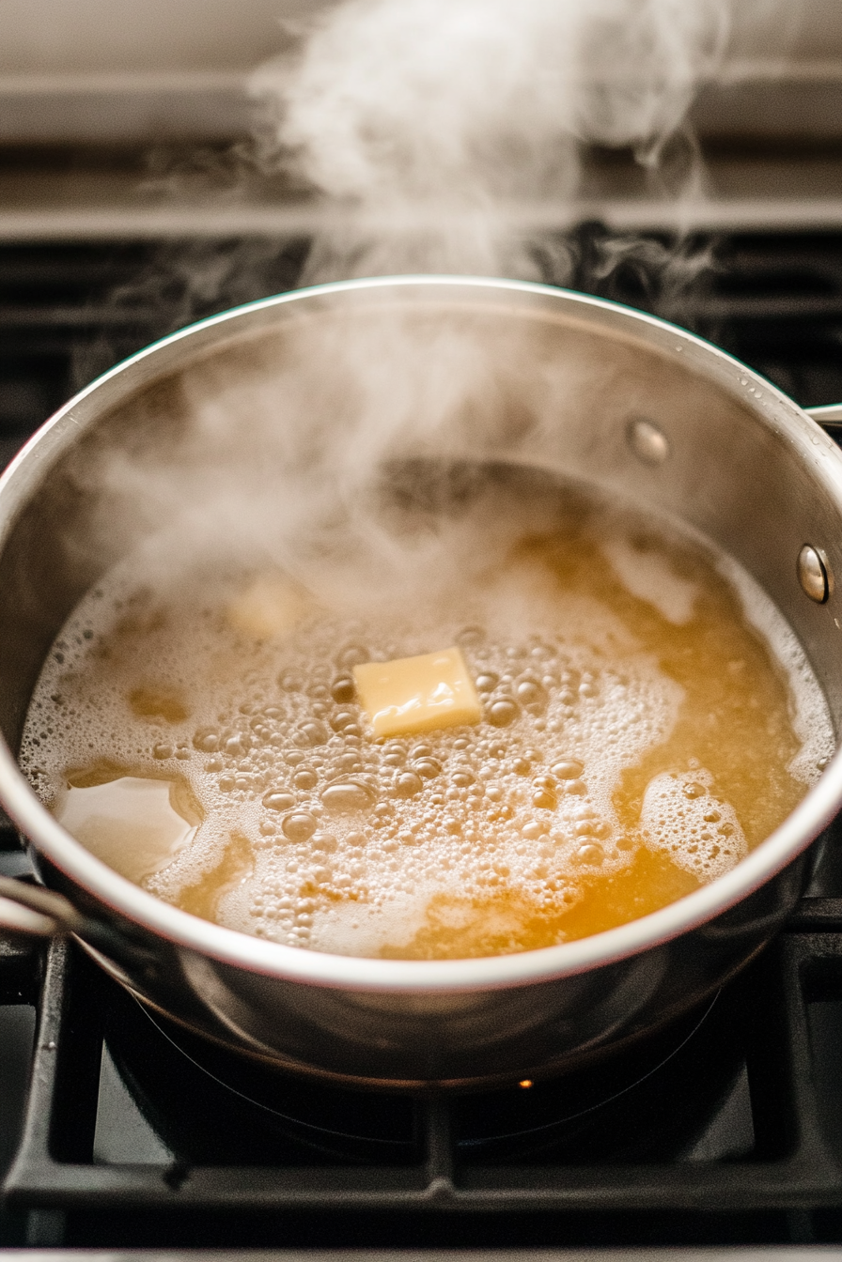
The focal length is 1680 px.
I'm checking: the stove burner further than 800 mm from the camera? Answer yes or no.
No
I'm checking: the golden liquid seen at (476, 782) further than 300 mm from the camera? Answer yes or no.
Yes
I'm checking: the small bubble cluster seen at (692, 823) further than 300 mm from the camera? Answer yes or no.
Yes
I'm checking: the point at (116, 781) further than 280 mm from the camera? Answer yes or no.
Yes
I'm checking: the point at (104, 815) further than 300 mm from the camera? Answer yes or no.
Yes
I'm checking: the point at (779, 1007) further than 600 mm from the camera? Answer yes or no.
No
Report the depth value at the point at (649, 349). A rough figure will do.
The point at (649, 349) has a depth from the camera of 445 mm.
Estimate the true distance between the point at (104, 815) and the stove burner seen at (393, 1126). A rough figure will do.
The distance from the point at (104, 815) to the stove burner seen at (393, 1126) is 109 mm.
